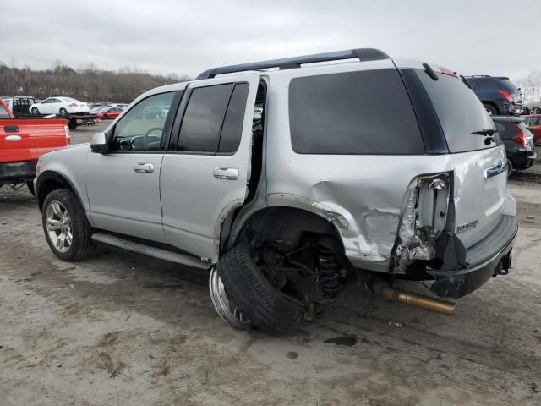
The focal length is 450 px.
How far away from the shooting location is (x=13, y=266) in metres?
4.96

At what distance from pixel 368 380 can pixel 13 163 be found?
682 cm

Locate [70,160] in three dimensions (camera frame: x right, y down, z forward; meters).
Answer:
(-2.11, -0.45, 4.76)

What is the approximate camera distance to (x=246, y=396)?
2.70m

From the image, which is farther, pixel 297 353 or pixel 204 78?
pixel 204 78

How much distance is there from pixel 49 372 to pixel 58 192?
2.50 meters

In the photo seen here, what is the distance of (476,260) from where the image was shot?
9.21 feet

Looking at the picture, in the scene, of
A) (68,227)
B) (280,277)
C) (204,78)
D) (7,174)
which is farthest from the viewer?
(7,174)

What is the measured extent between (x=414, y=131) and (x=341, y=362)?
1.60m

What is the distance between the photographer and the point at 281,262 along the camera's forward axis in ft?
11.2

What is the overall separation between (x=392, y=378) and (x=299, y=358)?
638 mm

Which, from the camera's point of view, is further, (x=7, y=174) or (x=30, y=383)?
(x=7, y=174)

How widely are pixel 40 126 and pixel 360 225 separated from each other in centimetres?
682

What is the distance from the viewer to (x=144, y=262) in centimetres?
511

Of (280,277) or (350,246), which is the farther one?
(280,277)

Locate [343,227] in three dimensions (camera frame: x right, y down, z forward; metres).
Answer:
(0.46, 0.15, 2.85)

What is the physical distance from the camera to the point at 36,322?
11.9 ft

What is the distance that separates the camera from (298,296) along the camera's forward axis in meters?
3.45

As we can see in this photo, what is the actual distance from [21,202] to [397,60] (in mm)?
8114

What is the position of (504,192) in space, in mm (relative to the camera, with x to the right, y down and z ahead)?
(1846, -83, 3557)

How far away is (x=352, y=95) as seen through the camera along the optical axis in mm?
2943

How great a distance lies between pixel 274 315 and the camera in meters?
3.14

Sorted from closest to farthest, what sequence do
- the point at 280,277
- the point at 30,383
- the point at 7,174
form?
1. the point at 30,383
2. the point at 280,277
3. the point at 7,174
